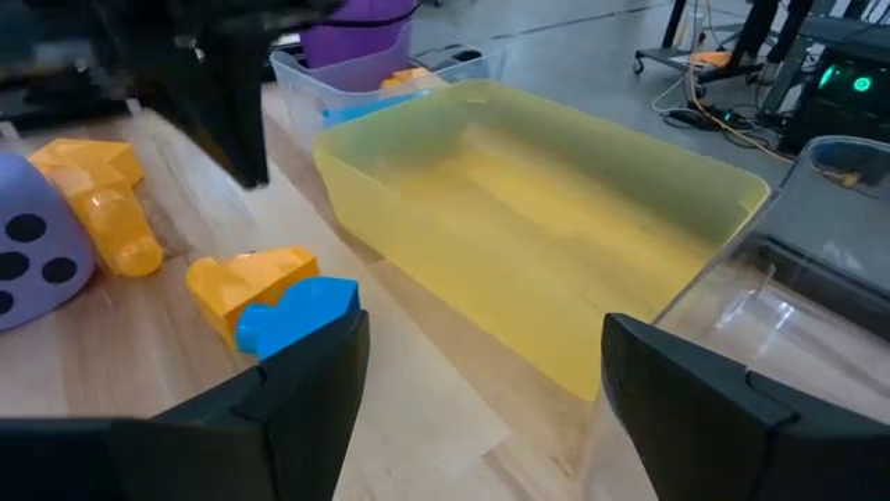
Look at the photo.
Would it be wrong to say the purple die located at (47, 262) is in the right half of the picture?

yes

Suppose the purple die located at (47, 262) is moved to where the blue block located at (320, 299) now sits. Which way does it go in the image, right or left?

right

